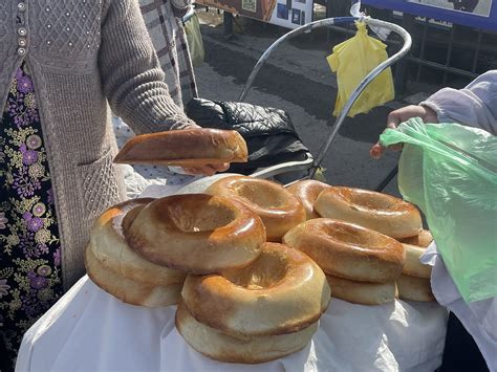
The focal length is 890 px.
In this picture, how far from the camera is the point at 448,222?
1.37 m
In this picture, how far from the camera is the black bag @ 254,130?
2.11 m
In this picture, how far from the camera is the curved metal tube @ 361,84?
2.15 m
